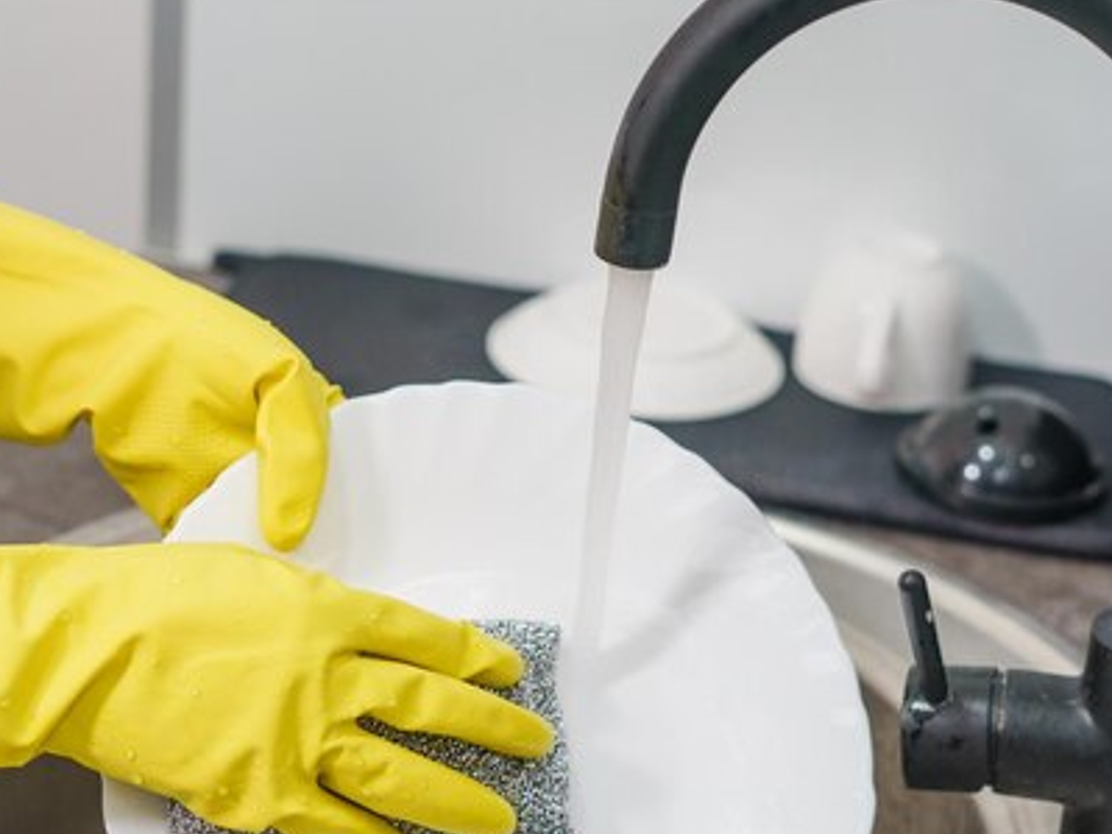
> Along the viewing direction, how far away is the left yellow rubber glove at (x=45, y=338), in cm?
118.3 cm
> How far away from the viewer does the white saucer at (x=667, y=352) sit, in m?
1.371 m
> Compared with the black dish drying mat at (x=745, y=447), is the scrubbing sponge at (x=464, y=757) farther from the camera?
no
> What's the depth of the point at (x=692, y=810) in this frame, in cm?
104.9 cm
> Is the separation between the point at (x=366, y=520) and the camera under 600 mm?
no
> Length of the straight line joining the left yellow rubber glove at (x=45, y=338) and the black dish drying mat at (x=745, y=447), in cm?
32.8 cm
